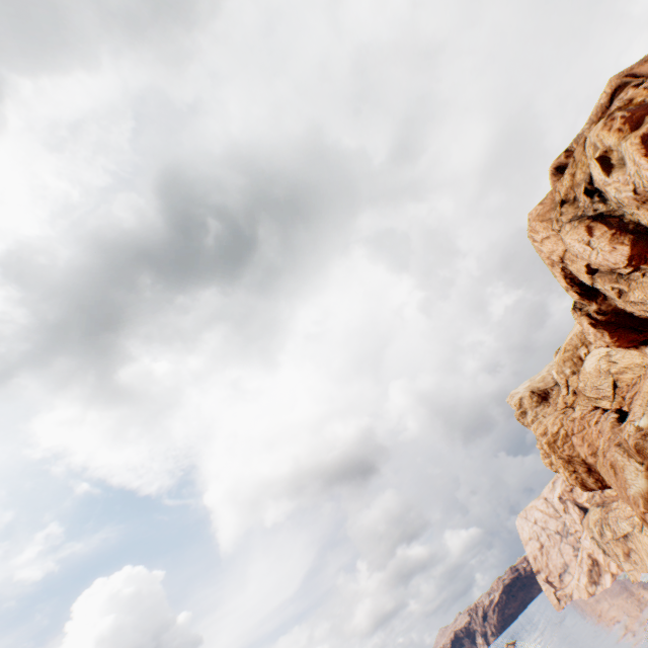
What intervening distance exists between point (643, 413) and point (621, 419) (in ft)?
17.9

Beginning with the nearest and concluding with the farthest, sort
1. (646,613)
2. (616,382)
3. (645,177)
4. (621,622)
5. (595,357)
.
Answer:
(645,177), (616,382), (595,357), (646,613), (621,622)

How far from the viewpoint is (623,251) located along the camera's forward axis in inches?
570

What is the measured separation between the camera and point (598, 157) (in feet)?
51.8

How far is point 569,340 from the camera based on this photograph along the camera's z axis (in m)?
63.2

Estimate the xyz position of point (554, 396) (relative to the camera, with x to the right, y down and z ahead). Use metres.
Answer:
(48.70, 15.31, 68.50)

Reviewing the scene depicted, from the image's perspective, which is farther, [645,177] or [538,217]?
[538,217]

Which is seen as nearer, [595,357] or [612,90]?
[612,90]

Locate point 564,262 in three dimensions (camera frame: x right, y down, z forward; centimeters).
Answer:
(1504, -383, 2027)

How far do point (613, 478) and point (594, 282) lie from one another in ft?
56.0

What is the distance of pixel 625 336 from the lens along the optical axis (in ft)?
65.7

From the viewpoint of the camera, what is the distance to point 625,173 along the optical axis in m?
14.6

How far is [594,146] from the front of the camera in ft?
53.9

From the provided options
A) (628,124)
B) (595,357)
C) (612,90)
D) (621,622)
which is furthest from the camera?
(621,622)

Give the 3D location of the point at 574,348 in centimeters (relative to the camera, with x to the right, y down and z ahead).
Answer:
(4819, 477, 6231)

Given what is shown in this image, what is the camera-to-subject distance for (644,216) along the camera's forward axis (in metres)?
14.3

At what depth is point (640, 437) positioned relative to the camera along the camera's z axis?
21000 mm

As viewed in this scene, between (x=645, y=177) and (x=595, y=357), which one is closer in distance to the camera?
(x=645, y=177)

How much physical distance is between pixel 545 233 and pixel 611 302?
20.4 feet

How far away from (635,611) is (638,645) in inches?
629

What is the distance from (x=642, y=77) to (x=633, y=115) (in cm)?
772

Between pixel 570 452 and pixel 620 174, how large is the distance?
59217 millimetres

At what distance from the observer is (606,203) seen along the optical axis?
16.0 meters
